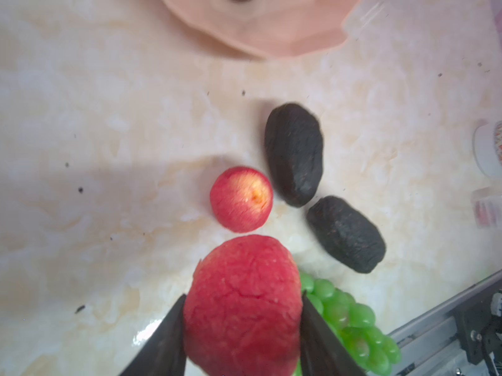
1. Report x, y, z in cm for the avocado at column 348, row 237, relative to the camera, with axes x right, y down, z forward.
[10.0, 4.4, 19.8]
